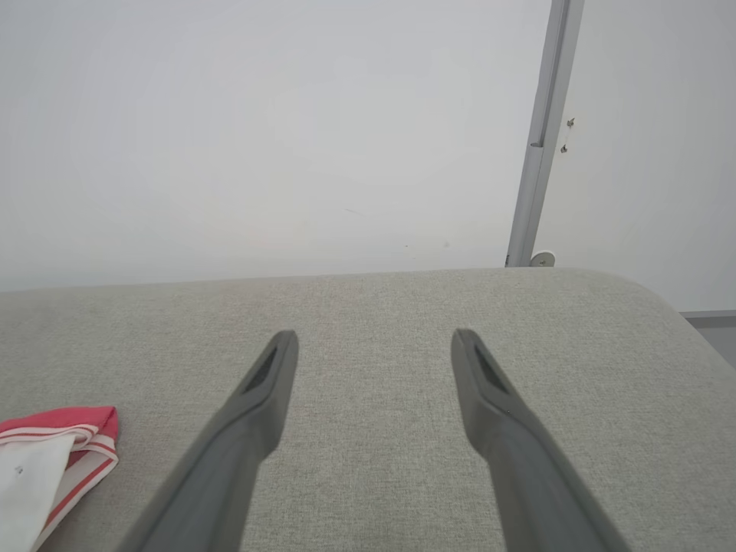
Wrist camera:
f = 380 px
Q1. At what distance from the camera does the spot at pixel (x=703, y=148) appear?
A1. 61.9 cm.

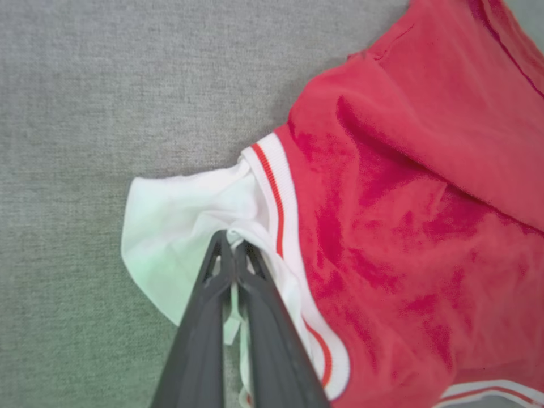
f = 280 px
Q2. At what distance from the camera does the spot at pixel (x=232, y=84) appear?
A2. 13.0 cm.

